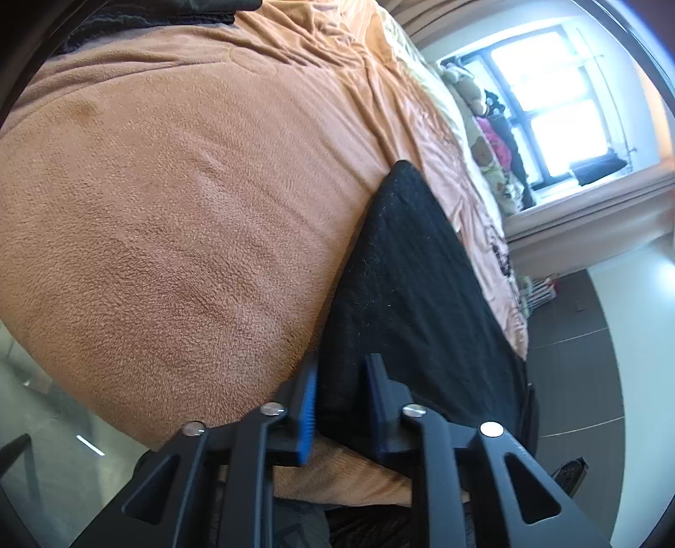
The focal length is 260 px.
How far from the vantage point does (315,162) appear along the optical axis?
18.1 cm

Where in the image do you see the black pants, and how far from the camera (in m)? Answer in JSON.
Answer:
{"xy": [414, 286], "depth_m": 0.196}

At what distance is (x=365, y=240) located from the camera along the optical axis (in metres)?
0.168

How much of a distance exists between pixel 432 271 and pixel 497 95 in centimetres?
237.7

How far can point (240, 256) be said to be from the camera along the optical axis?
11.1 centimetres

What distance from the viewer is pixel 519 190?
1455 millimetres

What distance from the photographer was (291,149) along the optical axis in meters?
0.165

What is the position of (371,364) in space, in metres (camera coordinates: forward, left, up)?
(0.109, -0.014, -0.032)

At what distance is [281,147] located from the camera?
6.17 inches

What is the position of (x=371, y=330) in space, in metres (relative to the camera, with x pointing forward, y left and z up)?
(0.143, -0.019, -0.022)

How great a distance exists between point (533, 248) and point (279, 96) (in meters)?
2.011

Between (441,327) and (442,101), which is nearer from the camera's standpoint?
(441,327)

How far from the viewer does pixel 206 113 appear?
114 mm

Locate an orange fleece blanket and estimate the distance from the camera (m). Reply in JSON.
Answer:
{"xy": [176, 202], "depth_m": 0.092}

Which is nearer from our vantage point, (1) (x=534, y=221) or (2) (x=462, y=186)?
(2) (x=462, y=186)

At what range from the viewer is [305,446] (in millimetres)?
67

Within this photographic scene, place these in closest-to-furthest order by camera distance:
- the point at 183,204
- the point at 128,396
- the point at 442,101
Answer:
the point at 128,396 → the point at 183,204 → the point at 442,101

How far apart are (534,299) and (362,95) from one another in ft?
6.574

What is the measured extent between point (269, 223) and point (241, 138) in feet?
0.204
